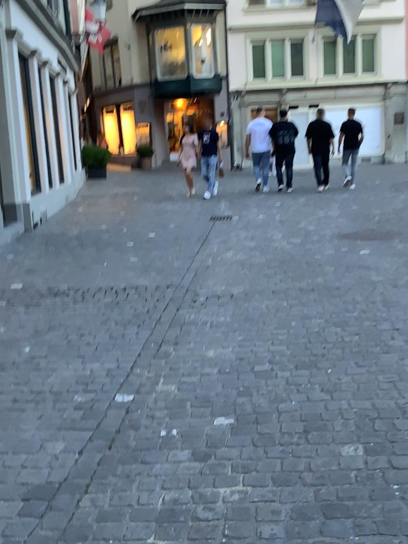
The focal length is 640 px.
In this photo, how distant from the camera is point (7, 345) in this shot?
4024 millimetres

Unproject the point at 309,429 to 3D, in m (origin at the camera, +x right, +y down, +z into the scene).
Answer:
(0.44, 0.65, 2.65)

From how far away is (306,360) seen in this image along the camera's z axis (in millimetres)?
3441

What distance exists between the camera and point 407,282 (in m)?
4.80

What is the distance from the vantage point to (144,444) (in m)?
2.67

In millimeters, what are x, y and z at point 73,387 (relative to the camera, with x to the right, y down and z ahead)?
(-667, 589, 3320)

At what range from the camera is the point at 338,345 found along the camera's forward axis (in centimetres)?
363

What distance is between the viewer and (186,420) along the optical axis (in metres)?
2.85

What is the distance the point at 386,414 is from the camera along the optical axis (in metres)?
2.72

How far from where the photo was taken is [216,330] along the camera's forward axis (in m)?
4.10

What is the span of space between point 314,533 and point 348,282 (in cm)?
315

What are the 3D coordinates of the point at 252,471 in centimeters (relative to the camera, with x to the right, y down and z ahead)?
(18, 73, 237)

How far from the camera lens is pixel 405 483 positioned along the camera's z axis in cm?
219
